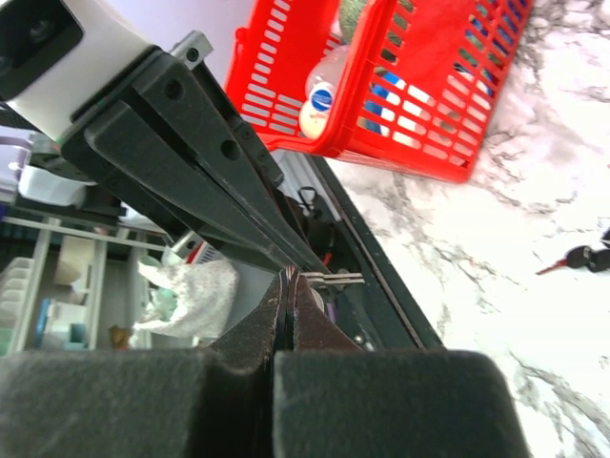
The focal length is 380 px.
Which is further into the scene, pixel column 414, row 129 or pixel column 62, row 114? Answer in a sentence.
Between pixel column 414, row 129 and pixel column 62, row 114, the greater distance from the camera belongs to pixel column 414, row 129.
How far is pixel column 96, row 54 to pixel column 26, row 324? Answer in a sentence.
The direct distance between pixel column 96, row 54 and pixel column 26, row 324 works out to 237.3 centimetres.
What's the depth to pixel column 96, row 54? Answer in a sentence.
Pixel column 96, row 54 appears at a camera distance of 14.2 centimetres.
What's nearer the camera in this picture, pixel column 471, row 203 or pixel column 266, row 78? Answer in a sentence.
In the depth comparison of pixel column 471, row 203 and pixel column 266, row 78, the closer one is pixel column 471, row 203.
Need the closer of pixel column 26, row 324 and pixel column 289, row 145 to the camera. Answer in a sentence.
Measured from the camera, the closer of pixel column 26, row 324 and pixel column 289, row 145 is pixel column 289, row 145.
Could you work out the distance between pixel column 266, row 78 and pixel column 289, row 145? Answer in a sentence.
Measured point to point, pixel column 266, row 78 and pixel column 289, row 145 are 26.9 centimetres apart.
